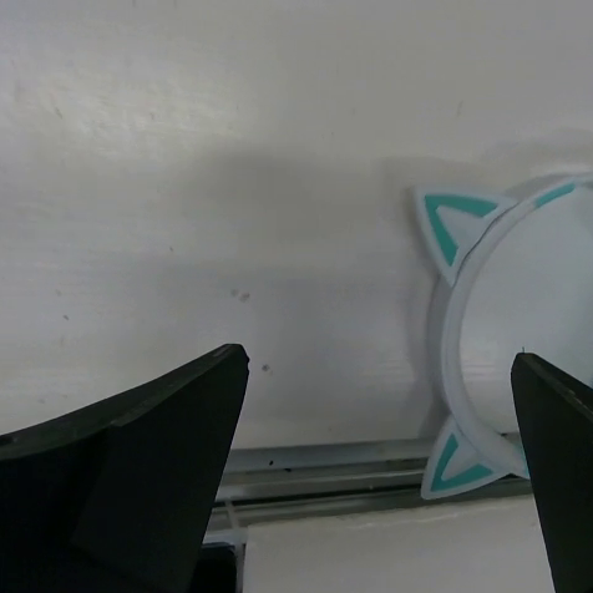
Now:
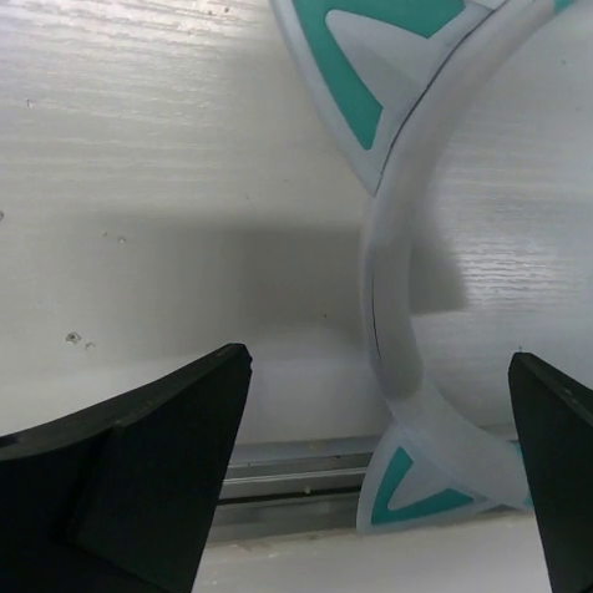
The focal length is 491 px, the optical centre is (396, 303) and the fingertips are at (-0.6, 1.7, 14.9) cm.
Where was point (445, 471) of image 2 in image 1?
[478, 449]
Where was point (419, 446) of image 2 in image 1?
[464, 431]
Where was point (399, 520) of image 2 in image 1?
[447, 488]
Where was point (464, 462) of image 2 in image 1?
[486, 444]
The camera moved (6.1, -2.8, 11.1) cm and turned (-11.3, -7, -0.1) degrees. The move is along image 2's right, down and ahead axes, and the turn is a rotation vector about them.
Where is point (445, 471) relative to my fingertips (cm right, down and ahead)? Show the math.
Match in image 1: (478, 449)
Lens distortion: small
Corrected for the turn = (478, 449) rotated by (11.3, 7, 0.1) degrees = (537, 351)
Parallax in y = 351 − 471 = -120 px
Pixels from centre = 351 − 303 = 48 px
Depth = (focal length × move down − pixels from centre × move ahead) / parallax = (491 × (-2.8) − 48 × 11.1) / (-120) = (-1374.8 − 532.8) / (-120) = -1907.6 / (-120) = 15.9 cm
Right of the camera = (x − centre x) × depth / focal length = (445 − 396) × 15.9 / 491 = 1.6 cm
Down from the camera = (y − centre y) × depth / focal length = (471 − 303) × 15.9 / 491 = 5.4 cm
Offset = (right, down, depth) − fingertips = (1.6, 5.4, 15.9) − (-0.6, 1.7, 14.9) = (2.2, 3.7, 1.0) cm
Between the fingers? no
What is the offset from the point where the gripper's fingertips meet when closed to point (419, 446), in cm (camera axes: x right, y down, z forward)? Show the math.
Match in image 1: (464, 431)
Lens distortion: small
Corrected for the turn = (464, 431) rotated by (11.3, 7, 0.1) degrees = (523, 333)
Parallax in y = 333 − 446 = -113 px
Pixels from centre = 333 − 303 = 30 px
Depth = (focal length × move down − pixels from centre × move ahead) / parallax = (491 × (-2.8) − 30 × 11.1) / (-113) = (-1374.8 − 333) / (-113) = -1707.8 / (-113) = 15.1 cm
Right of the camera = (x − centre x) × depth / focal length = (419 − 396) × 15.1 / 491 = 0.7 cm
Down from the camera = (y − centre y) × depth / focal length = (446 − 303) × 15.1 / 491 = 4.4 cm
Offset = (right, down, depth) − fingertips = (0.7, 4.4, 15.1) − (-0.6, 1.7, 14.9) = (1.3, 2.7, 0.2) cm
Between the fingers? maybe
